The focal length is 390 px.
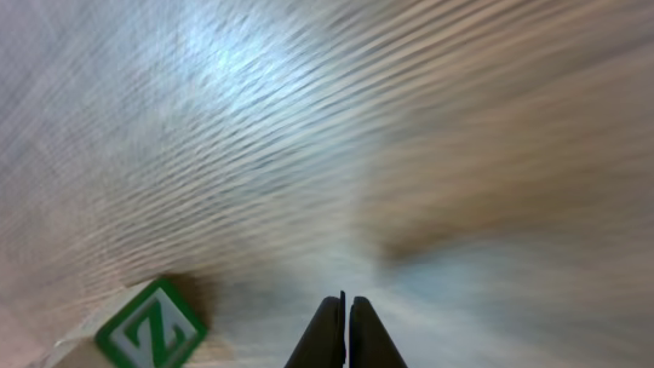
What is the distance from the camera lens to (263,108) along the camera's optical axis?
9.9cm

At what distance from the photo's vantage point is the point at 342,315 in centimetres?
8.8

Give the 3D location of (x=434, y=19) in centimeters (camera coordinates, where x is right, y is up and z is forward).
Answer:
(2.1, 3.2, 7.4)

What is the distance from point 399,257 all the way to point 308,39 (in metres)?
0.059

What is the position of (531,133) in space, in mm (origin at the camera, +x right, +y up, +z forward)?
(41, 10, 77)

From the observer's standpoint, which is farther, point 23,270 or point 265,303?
point 23,270

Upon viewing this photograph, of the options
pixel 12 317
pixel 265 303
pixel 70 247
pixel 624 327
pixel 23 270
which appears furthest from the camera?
pixel 12 317

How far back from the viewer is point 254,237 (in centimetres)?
12.3

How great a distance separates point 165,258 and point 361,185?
0.287ft

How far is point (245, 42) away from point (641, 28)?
0.258 feet

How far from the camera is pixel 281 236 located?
4.64 inches

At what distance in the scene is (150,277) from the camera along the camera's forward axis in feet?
0.515

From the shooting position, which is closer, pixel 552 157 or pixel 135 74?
pixel 552 157

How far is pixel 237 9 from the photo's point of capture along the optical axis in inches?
3.52

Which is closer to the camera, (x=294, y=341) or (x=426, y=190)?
(x=426, y=190)

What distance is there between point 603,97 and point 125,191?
140mm

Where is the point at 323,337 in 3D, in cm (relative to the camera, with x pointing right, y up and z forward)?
(0.0, -2.8, 7.2)

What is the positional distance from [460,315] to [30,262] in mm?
195

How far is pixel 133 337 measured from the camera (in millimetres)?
134

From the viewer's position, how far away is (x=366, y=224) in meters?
0.104

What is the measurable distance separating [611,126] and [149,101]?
113 millimetres

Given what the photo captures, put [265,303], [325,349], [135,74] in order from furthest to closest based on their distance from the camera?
[265,303] → [135,74] → [325,349]

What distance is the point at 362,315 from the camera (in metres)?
0.080
